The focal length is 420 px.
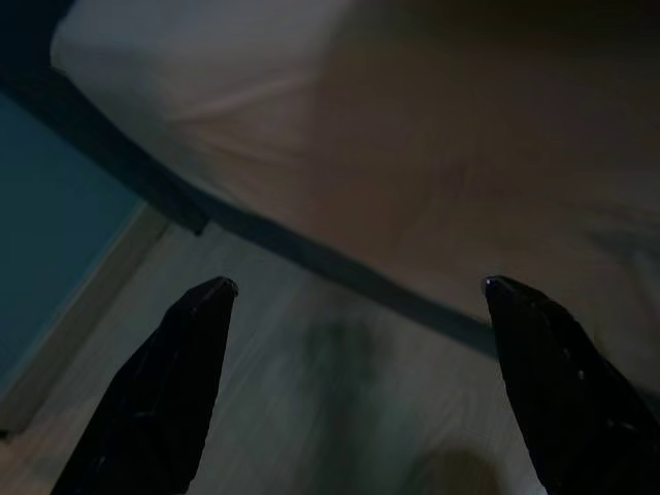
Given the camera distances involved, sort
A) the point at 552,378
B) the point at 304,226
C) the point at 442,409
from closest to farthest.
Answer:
1. the point at 552,378
2. the point at 304,226
3. the point at 442,409

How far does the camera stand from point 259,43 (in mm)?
189

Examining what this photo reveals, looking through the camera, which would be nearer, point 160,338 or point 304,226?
point 160,338

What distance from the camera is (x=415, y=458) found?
448 mm

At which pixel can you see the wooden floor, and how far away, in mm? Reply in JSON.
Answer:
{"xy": [341, 393], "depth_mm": 501}

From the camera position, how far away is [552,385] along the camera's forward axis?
0.258 ft

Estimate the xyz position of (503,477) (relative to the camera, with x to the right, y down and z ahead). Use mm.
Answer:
(167, 232, 415)

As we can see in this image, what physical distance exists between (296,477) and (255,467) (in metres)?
0.05

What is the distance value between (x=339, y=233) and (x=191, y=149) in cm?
12.5

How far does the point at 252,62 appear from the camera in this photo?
0.20 m

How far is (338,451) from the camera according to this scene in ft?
1.56

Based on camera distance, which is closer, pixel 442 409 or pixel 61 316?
pixel 442 409

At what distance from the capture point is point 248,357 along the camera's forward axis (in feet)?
1.84

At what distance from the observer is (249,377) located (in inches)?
21.57

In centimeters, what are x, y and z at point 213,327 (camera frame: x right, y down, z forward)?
(-2.6, 1.8, 9.1)

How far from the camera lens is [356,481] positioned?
17.97 inches

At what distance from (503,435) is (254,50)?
428 mm

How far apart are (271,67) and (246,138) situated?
5.8 centimetres
